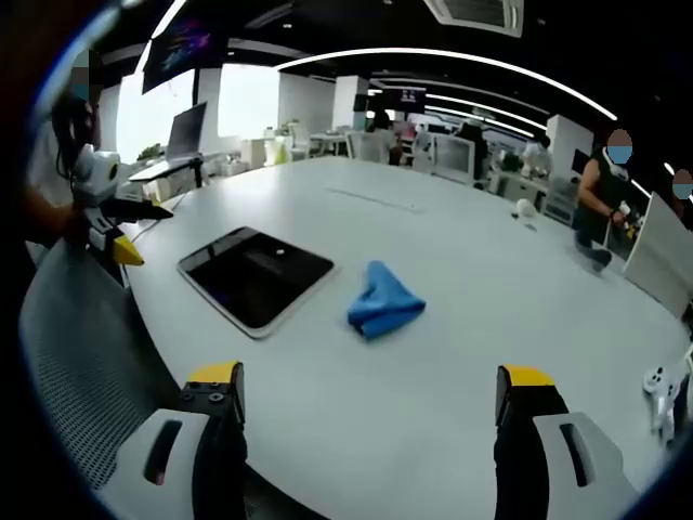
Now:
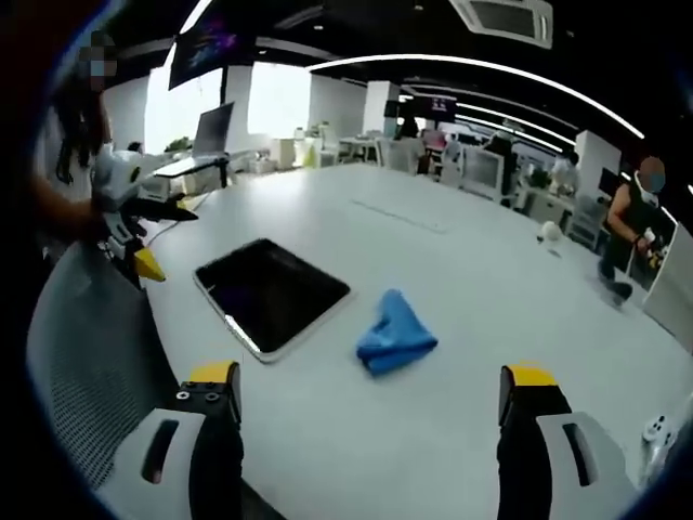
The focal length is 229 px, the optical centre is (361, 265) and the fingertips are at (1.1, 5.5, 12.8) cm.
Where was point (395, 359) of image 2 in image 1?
[387, 320]
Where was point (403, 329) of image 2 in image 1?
[390, 293]
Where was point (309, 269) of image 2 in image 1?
[291, 249]
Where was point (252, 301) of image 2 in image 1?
[237, 284]
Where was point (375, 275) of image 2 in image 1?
[356, 252]
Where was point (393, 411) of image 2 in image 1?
[390, 372]
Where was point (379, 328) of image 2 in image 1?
[366, 296]
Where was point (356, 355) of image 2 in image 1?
[348, 321]
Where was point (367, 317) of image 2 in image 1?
[354, 287]
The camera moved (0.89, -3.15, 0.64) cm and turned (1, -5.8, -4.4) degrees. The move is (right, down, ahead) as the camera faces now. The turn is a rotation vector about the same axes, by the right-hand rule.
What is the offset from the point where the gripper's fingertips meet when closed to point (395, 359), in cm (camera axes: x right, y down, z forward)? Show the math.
In image 1: (387, 320)
Lens distortion: too large to triangulate
Depth by eye ≈ 22.1 cm
Right of the camera ≈ 3.6 cm
Down from the camera ≈ 9.7 cm
From the fingertips = (right, down, depth) − fingertips = (3.6, 9.7, 22.1) − (1.1, 5.5, 12.8) = (2.5, 4.2, 9.3) cm
Between the fingers? no
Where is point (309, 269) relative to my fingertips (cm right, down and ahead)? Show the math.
In image 1: (291, 249)
Lens distortion: small
With the camera's turn undone = (291, 249) rotated by (-1, 5.8, 4.4) degrees = (317, 249)
Disparity in y = 249 − 269 = -20 px
Pixels from centre = 249 − 265 = -16 px
Depth = (focal length × move down − pixels from centre × move ahead) / disparity = (229 × (-3.15) − (-16) × 0.64) / (-20) = (-721.35 − (-10.24)) / (-20) = -711.11 / (-20) = 35.6 cm
Right of the camera = (x − centre x) × depth / focal length = (309 − 361) × 35.6 / 229 = -8.1 cm
Down from the camera = (y − centre y) × depth / focal length = (269 − 265) × 35.6 / 229 = 0.6 cm
From the fingertips = (right, down, depth) − fingertips = (-8.1, 0.6, 35.6) − (1.1, 5.5, 12.8) = (-9.2, -4.9, 22.8) cm
Between the fingers? no
